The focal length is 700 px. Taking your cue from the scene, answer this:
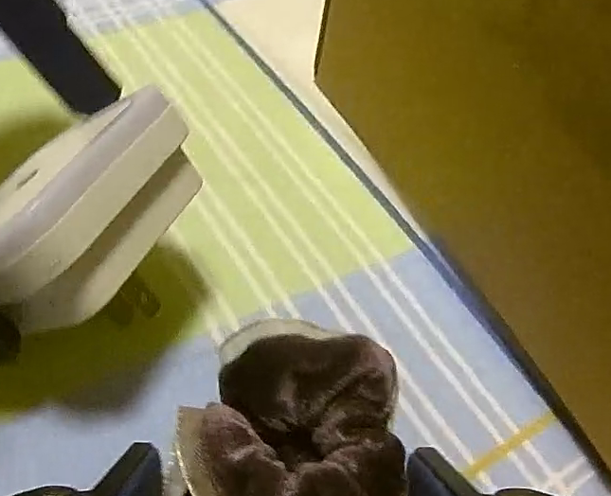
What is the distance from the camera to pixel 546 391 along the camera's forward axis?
0.642 feet

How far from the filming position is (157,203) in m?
0.161

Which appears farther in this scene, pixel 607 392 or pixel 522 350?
pixel 522 350

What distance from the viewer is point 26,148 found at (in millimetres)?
221

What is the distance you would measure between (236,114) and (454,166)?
85 mm

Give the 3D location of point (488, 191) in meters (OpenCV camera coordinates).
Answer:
(0.050, -0.016, 0.191)

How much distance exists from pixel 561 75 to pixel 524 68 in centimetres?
1.3

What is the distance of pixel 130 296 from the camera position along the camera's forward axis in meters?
0.189

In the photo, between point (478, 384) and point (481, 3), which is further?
point (478, 384)

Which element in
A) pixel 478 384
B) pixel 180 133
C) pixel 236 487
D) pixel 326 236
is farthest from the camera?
pixel 326 236

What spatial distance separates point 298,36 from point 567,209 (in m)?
0.157

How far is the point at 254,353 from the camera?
137mm

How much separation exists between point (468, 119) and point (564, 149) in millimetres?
36

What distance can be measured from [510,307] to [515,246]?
0.019m

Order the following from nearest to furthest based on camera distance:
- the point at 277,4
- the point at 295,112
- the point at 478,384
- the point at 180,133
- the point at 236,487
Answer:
the point at 236,487
the point at 180,133
the point at 478,384
the point at 295,112
the point at 277,4

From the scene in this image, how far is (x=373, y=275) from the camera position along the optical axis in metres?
0.213

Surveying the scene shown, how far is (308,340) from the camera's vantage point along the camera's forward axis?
13.9cm

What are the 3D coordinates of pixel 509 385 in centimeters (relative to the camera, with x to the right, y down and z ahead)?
(5.9, 3.9, 19.5)

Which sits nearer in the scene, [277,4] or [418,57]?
[418,57]

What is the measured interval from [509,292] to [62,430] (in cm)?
12.6

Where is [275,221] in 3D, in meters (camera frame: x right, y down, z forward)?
(-0.009, -0.008, 0.220)

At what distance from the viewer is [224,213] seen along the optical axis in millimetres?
218

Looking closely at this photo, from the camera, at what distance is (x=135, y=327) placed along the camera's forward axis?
187 mm
